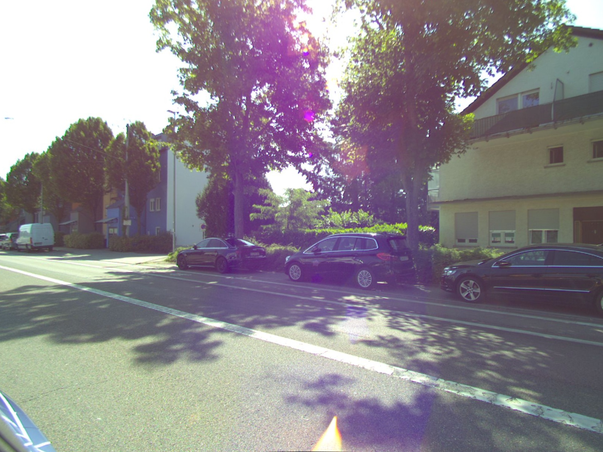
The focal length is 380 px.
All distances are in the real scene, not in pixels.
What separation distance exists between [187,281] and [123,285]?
215 centimetres

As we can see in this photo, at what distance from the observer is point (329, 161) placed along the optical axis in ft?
120

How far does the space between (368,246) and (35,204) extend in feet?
194

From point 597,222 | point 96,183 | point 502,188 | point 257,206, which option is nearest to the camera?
point 597,222

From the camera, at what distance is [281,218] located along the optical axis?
2236 centimetres

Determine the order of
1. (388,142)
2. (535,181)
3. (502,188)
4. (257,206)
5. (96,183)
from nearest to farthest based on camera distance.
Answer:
1. (388,142)
2. (535,181)
3. (502,188)
4. (257,206)
5. (96,183)

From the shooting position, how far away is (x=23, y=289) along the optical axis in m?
9.95

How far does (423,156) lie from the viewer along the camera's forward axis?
1196cm

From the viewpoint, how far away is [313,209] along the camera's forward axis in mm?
23638

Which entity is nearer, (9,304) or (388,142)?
(9,304)

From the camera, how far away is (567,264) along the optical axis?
24.7 ft

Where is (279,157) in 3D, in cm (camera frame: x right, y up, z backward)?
(-113, 345, -1944)

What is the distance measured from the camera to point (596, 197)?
15097 mm

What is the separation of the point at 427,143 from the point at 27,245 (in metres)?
38.3

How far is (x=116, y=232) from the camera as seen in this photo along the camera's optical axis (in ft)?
118

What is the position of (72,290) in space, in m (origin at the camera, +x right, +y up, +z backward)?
(-5.78, -1.59, -9.65)

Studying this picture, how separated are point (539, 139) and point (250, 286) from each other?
574 inches

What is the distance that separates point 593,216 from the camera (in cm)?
1518

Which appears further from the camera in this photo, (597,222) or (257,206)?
(257,206)

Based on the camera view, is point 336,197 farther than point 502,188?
Yes

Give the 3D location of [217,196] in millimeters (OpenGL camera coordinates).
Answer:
(-5644, 1948, -25526)

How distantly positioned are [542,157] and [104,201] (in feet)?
146

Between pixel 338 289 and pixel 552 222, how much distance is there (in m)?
11.5
